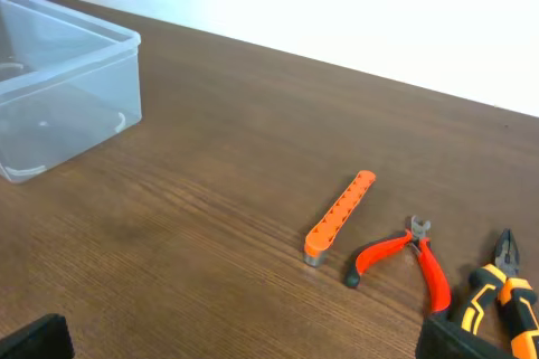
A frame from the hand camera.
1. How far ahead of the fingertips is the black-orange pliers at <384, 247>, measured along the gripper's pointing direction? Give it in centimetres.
Projected onto the approach axis, the distance from the fingertips to the black-orange pliers at <384, 247> comes to 18.4 centimetres.
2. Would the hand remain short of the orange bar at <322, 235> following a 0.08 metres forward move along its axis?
Yep.
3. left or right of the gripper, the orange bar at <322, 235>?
From the hand's current position, the orange bar at <322, 235> is to the right.
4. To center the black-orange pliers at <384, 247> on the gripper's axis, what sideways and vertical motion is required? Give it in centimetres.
To line the gripper up with the black-orange pliers at <384, 247> in its own frame, it should move 11.7 centimetres right and 8.9 centimetres down.
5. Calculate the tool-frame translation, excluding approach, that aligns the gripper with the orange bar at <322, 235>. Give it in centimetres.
In the gripper's frame, pointing the fingers straight at the orange bar at <322, 235> calls for a shift of 6.3 centimetres right and 7.3 centimetres down.
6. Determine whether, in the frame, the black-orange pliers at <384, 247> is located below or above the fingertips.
The black-orange pliers at <384, 247> appears above the fingertips in the frame.
